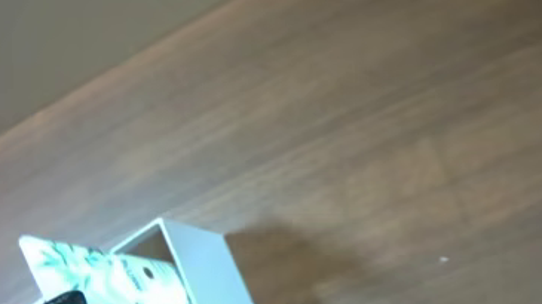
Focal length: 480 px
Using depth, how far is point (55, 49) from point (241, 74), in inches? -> 9.2 inches.
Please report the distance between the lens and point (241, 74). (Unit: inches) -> 22.7 inches.
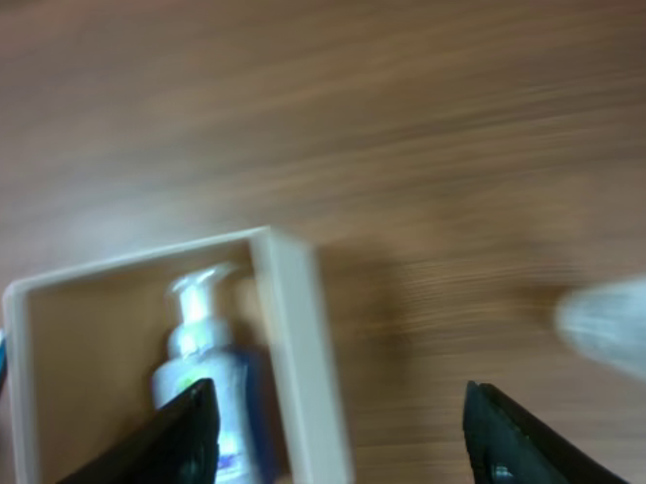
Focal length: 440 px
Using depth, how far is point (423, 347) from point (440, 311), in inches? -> 1.2 inches.
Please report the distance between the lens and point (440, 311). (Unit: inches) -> 13.1 inches.
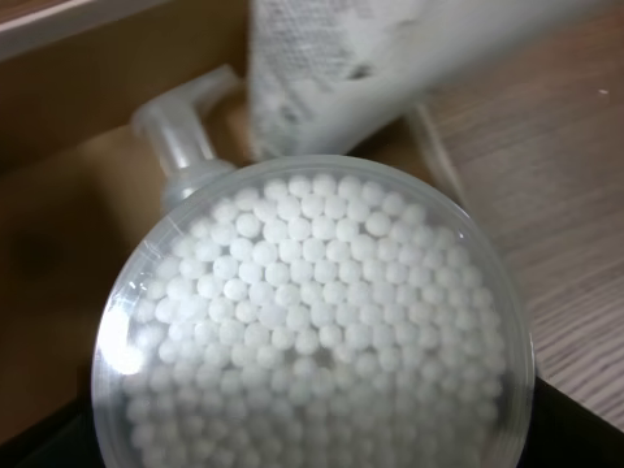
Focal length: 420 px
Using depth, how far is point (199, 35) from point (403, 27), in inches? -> 4.8 inches.
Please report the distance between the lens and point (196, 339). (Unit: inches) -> 2.9 inches.
